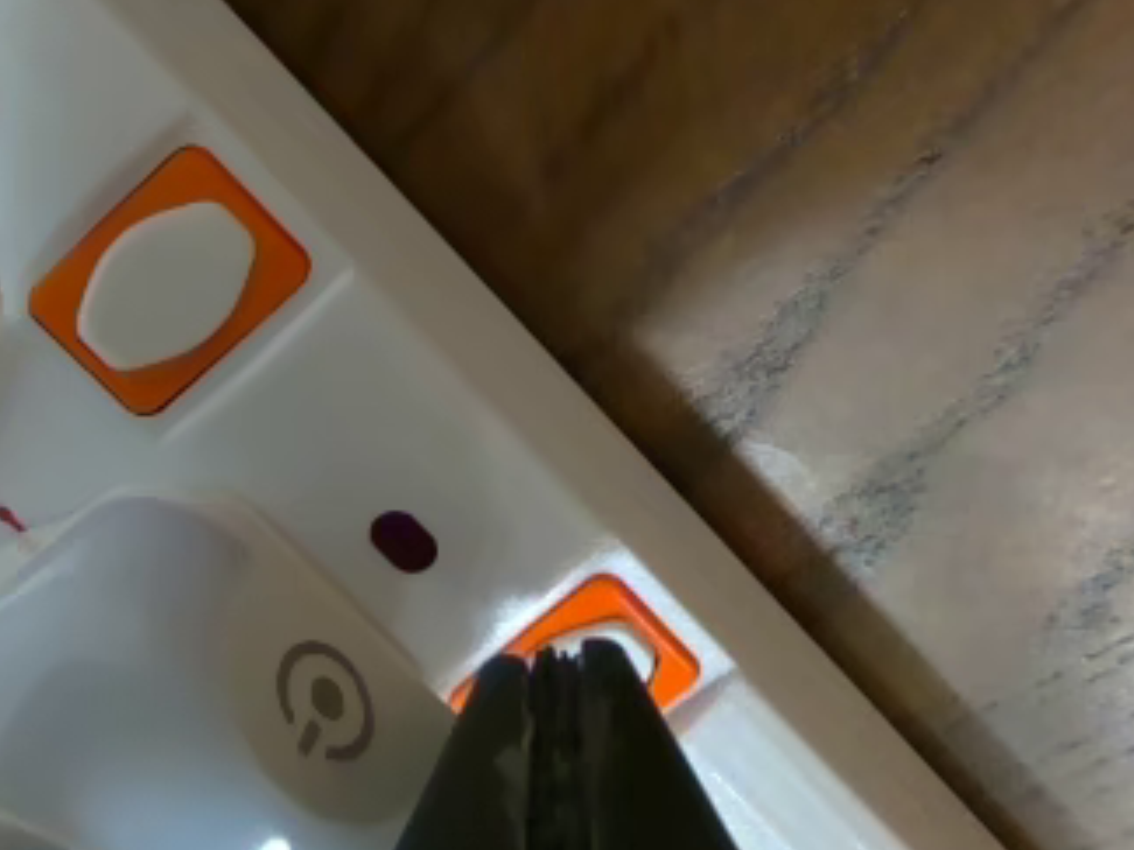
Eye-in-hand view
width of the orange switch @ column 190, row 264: 2.2 cm
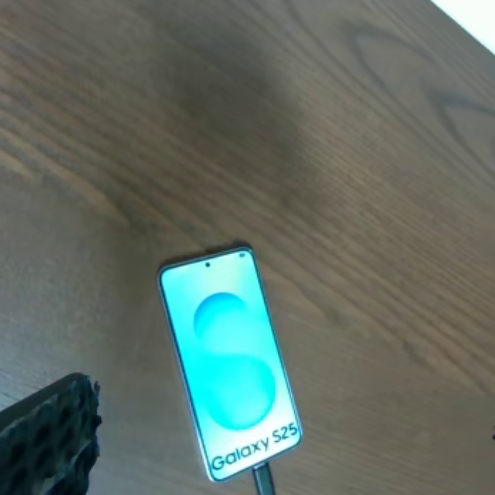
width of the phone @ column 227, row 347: 6.8 cm
